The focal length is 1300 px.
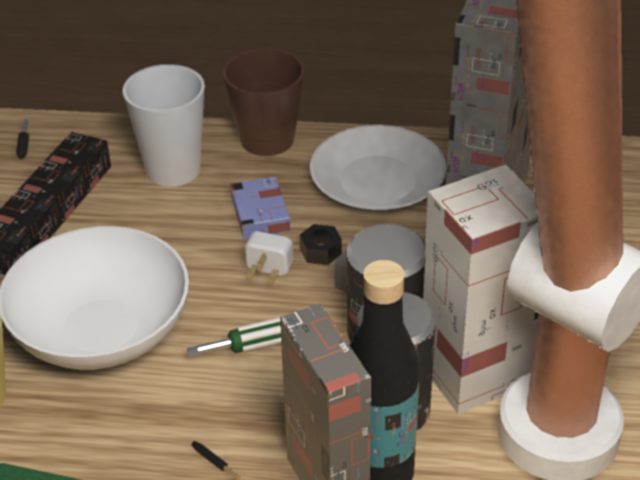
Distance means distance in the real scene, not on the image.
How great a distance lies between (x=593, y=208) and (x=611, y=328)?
12.7 centimetres

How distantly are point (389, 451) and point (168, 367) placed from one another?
258 millimetres

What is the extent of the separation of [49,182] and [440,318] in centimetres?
47.1

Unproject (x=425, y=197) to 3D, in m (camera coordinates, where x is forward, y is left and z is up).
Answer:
(1.359, -0.111, 0.045)

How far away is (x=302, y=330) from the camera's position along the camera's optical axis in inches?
39.45

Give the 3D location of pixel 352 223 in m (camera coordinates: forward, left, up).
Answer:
(1.364, -0.034, 0.017)

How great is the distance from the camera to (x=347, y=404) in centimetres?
97.3

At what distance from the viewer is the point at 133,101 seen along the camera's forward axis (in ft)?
4.556

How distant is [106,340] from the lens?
123.6 cm

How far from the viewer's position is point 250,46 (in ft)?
10.118

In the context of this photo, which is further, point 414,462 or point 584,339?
point 414,462

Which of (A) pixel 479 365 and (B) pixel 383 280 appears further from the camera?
(A) pixel 479 365

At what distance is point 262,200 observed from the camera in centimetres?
136.4

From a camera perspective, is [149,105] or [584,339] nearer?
[584,339]

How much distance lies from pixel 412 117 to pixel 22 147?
151.5 centimetres

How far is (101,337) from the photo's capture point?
4.067 feet

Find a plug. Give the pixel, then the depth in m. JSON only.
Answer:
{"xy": [23, 141], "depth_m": 1.461}

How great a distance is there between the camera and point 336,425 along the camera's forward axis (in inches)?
38.69
